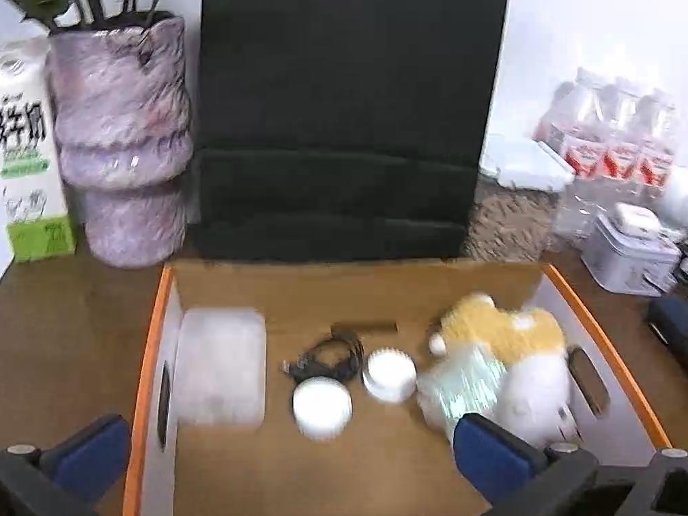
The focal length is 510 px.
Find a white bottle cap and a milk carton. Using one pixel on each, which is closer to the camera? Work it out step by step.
White bottle cap: at (322, 401), depth ≈ 35.4 cm
Milk carton: at (15, 102), depth ≈ 40.6 cm
Compare the depths: 35.4 < 40.6
Closer: white bottle cap
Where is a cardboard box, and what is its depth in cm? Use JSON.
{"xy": [201, 487], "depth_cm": 31.0}
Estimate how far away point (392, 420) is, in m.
0.361
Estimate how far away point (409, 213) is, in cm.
47.2
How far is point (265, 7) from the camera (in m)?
0.361
